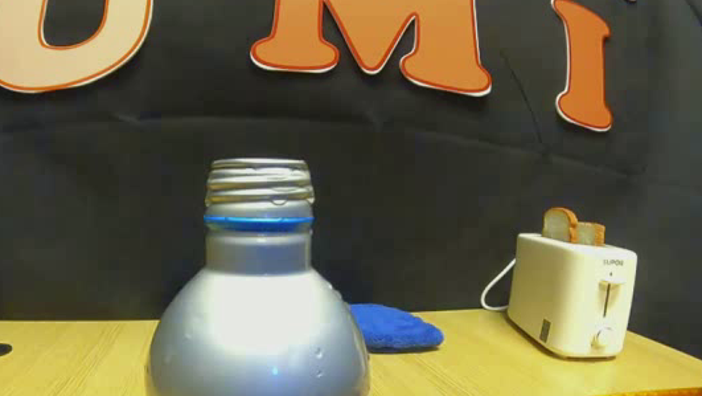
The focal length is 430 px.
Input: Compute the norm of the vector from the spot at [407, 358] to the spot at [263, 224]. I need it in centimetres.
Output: 43.9
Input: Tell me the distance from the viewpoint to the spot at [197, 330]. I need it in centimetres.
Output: 7.9
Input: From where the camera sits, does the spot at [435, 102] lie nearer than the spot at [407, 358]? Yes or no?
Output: no
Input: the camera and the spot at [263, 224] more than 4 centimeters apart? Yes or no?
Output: yes
